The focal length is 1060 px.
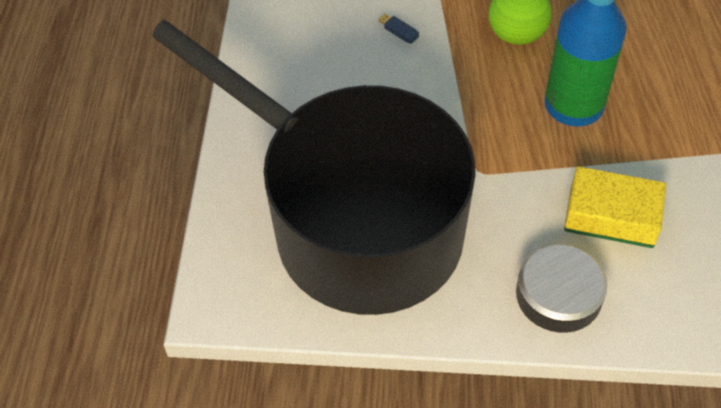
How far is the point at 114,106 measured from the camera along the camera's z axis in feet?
6.62

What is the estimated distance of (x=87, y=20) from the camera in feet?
7.03

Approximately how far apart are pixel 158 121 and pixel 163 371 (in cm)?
51.7

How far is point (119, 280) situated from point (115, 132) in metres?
0.32

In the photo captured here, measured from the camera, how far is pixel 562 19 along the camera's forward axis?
1.08 m

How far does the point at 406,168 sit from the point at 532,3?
0.24 metres

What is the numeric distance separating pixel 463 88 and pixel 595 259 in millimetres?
272

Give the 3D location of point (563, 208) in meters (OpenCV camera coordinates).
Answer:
(0.212, 0.005, 1.107)

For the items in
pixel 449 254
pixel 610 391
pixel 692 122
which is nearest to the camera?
pixel 449 254

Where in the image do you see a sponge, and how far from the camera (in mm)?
[615, 206], 1062 mm

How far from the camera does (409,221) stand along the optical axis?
1.10m

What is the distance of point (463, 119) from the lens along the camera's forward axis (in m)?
1.18

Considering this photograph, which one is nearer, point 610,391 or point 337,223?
point 337,223

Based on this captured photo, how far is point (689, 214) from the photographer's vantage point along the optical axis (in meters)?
1.10

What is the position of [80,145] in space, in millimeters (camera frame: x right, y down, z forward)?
(-520, -108, 1967)

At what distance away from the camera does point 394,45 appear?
1.24m

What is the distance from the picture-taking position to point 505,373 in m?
1.03

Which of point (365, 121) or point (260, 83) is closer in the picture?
point (365, 121)

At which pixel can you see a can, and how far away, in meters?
(561,288), 1.013 meters
